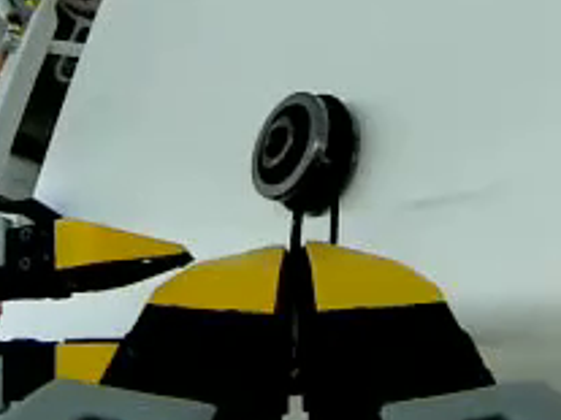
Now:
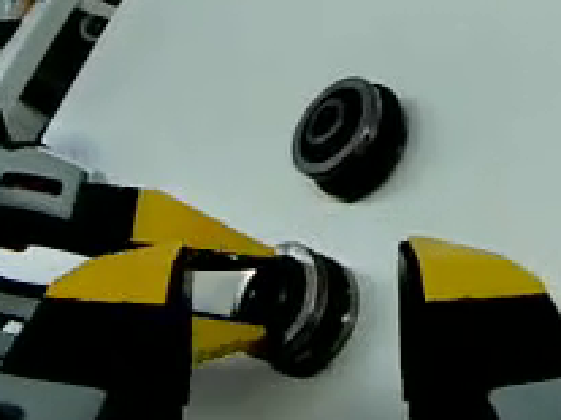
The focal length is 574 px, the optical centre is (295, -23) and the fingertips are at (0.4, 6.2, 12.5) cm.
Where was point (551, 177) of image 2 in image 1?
[500, 164]
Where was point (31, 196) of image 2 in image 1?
out of view
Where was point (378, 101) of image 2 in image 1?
[324, 112]
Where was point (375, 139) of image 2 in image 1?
[327, 151]
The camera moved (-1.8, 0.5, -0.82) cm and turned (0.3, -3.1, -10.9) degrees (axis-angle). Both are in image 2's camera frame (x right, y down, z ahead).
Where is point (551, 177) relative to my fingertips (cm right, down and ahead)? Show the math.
In image 1: (500, 164)
Lens distortion: too large to triangulate
Estimated depth ≈ 13.9 cm
Right of the camera ≈ 7.0 cm
Down from the camera ≈ 5.5 cm
Offset = (right, down, depth) − fingertips = (7.0, 5.5, 13.9) − (0.4, 6.2, 12.5) = (6.6, -0.7, 1.4) cm
Would the fingertips close on that exact spot? no
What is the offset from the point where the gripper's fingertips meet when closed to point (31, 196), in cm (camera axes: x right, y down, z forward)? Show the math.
In image 1: out of view, so can't triangulate
Estimated depth ≈ 17.6 cm
Right of the camera ≈ -9.3 cm
Down from the camera ≈ 7.7 cm
Offset = (right, down, depth) − fingertips = (-9.3, 7.7, 17.6) − (0.4, 6.2, 12.5) = (-9.7, 1.5, 5.1) cm
Would the fingertips close on that exact spot? no
